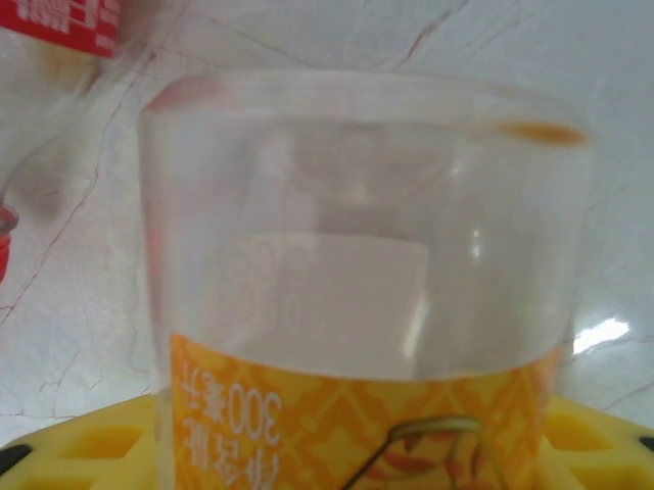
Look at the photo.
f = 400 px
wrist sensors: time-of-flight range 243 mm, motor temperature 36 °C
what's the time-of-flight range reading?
the time-of-flight range reads 243 mm.

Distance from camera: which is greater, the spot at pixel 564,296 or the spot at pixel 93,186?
the spot at pixel 93,186

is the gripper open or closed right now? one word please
open

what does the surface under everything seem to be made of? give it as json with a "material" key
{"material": "marble or marble-look tile"}

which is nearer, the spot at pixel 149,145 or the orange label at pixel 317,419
the orange label at pixel 317,419

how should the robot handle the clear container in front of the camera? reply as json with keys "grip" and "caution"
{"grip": "hold it gently around the sides", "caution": "don't squeeze too hard, the thin wall could dent"}

